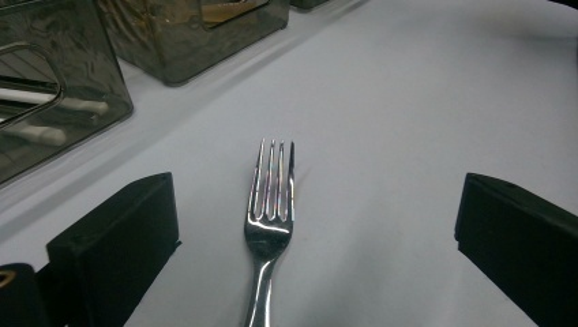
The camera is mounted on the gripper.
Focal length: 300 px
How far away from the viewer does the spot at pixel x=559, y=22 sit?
around 37.0 centimetres
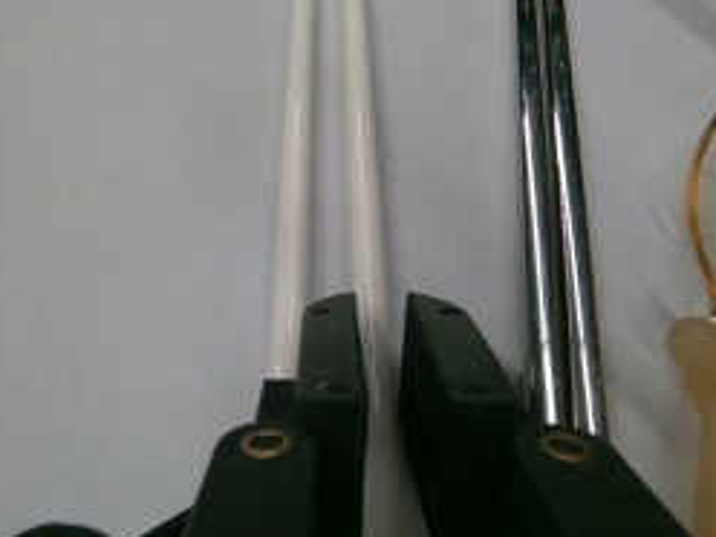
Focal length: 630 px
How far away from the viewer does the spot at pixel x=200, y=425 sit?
around 10.7 centimetres
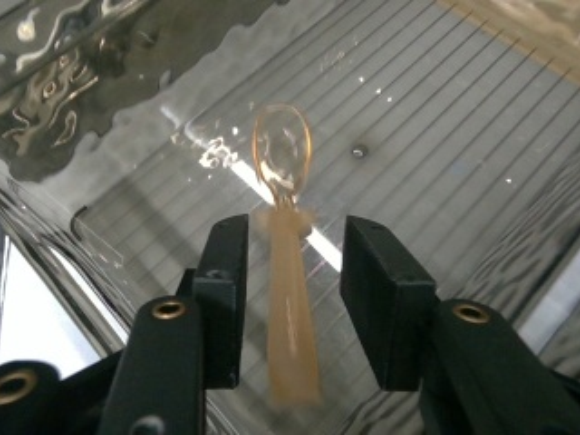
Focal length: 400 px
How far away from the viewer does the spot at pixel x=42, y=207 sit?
around 15.1 centimetres
